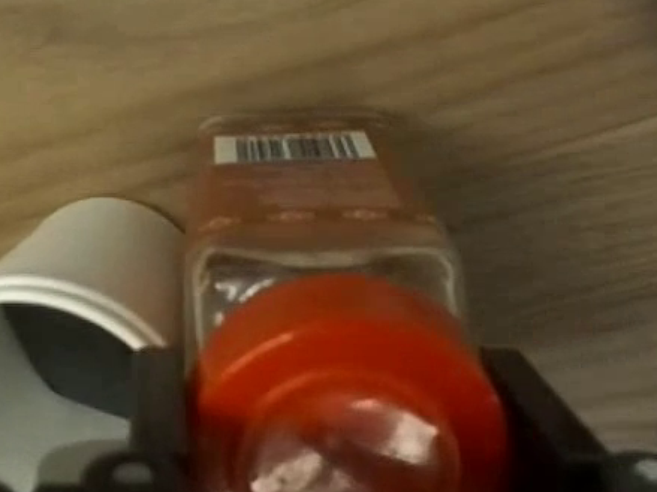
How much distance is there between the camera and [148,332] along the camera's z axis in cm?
19.4

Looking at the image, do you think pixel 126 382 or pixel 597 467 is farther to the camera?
pixel 126 382

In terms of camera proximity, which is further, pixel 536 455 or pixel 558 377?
pixel 558 377

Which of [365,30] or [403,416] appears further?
[365,30]

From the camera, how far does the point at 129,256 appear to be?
22.2 centimetres

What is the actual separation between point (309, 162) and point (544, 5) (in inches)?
2.51

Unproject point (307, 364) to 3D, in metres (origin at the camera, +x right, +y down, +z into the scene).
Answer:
(-0.003, 0.016, 0.146)

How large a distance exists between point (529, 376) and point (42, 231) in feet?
0.399

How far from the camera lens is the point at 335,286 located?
160 mm

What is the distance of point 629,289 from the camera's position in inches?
10.36

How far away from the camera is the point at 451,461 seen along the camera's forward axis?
0.494ft

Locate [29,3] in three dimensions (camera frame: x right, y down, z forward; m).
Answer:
(-0.066, -0.054, 0.237)

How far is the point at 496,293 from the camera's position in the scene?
0.264 m

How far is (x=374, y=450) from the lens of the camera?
0.149m

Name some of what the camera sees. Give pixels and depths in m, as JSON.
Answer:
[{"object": "white paper cup", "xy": [6, 382], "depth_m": 0.244}]

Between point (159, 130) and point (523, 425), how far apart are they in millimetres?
127

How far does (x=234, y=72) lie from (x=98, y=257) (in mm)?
56

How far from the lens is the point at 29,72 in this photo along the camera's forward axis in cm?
24.3
